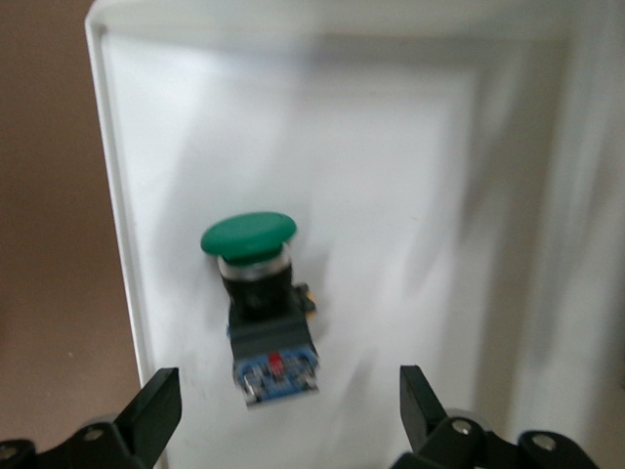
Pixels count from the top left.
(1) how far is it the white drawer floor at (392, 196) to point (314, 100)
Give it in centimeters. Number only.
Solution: 6.0
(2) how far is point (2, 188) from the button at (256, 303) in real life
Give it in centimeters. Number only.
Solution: 18.4
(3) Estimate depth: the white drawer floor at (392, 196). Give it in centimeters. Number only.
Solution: 18.8
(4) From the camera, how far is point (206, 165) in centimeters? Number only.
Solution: 16.5
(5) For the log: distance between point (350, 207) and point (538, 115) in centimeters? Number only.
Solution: 10.3
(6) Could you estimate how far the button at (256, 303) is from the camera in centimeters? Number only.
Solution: 15.4
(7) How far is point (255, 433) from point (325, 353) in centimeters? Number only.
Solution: 6.5
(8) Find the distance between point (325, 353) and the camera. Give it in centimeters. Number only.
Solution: 21.1
